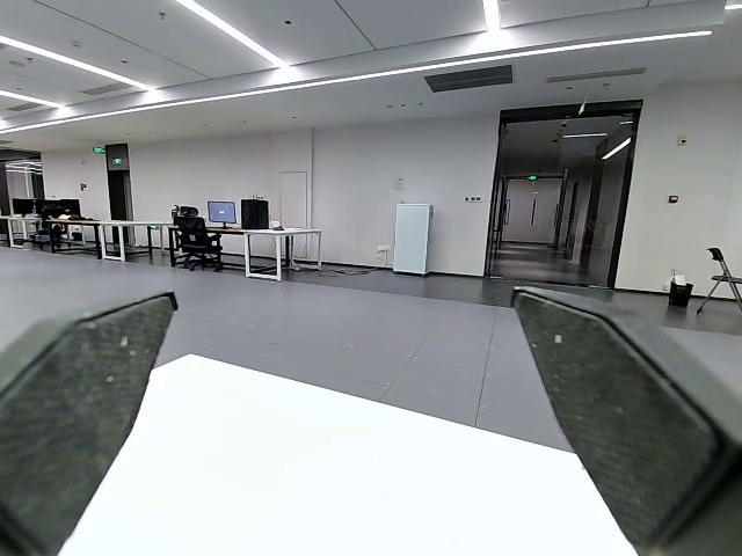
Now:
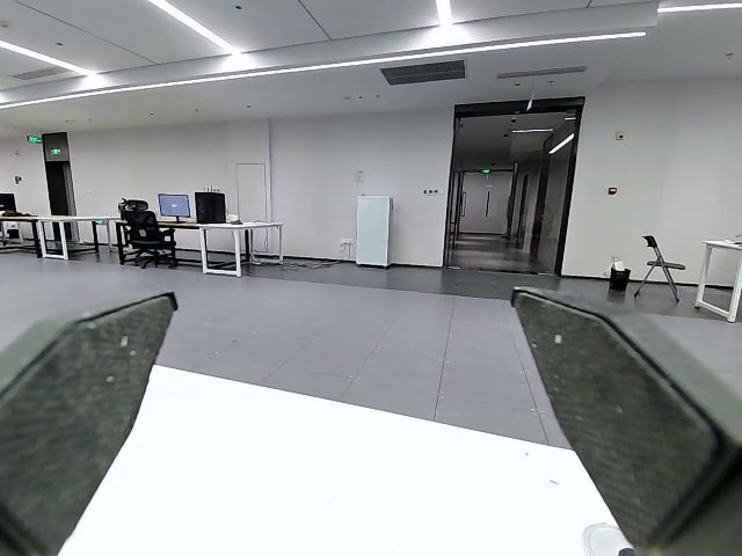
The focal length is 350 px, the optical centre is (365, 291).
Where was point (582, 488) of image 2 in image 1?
hidden
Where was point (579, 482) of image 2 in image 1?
hidden
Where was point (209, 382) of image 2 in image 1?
[256, 384]
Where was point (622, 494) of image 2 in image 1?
on the gripper
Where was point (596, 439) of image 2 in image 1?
on the gripper
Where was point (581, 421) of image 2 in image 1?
on the gripper
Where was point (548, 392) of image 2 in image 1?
on the gripper
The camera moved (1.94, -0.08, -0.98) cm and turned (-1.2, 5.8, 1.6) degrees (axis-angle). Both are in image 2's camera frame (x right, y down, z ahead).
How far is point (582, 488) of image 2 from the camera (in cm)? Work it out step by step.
Match in image 1: hidden, so can't triangulate
Depth ≈ 36.4 cm
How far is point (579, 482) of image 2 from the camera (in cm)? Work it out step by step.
Match in image 1: hidden, so can't triangulate
Depth ≈ 37.1 cm
